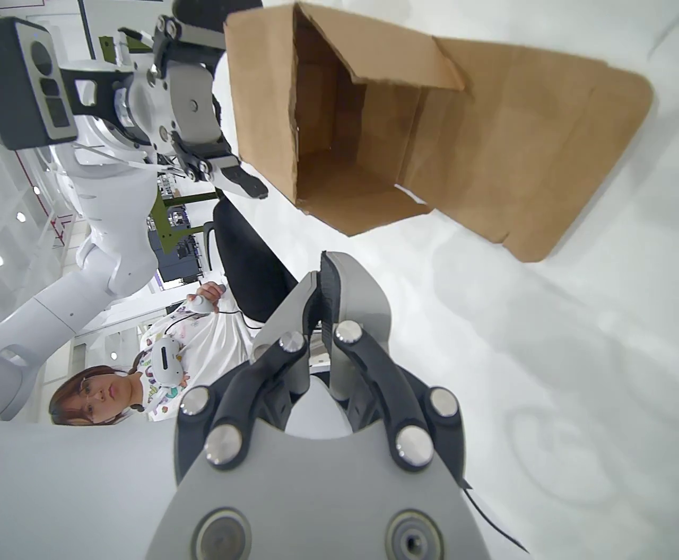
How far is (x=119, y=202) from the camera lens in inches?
12.74

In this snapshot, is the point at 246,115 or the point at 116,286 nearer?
the point at 246,115

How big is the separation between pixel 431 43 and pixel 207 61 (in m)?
0.154

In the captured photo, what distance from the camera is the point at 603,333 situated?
0.101 meters

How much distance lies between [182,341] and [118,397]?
22.8 cm

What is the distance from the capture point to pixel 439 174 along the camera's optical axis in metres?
0.146

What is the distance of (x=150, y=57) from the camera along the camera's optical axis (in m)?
0.166

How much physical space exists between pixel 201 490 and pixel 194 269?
5.339 m

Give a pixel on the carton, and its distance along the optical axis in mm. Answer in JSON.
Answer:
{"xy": [371, 122], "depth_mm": 174}

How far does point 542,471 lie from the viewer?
0.472ft

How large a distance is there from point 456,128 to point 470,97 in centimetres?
1.5

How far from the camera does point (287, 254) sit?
39.4cm

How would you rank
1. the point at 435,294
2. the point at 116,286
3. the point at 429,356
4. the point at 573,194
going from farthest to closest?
1. the point at 116,286
2. the point at 429,356
3. the point at 435,294
4. the point at 573,194

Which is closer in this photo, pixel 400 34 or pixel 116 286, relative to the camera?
pixel 400 34

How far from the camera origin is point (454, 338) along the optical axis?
0.576 ft

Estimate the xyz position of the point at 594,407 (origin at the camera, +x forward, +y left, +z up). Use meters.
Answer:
(0.111, -0.130, -0.071)

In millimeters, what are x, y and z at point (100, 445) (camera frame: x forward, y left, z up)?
(280, 289, -224)

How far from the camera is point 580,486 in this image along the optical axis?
124mm
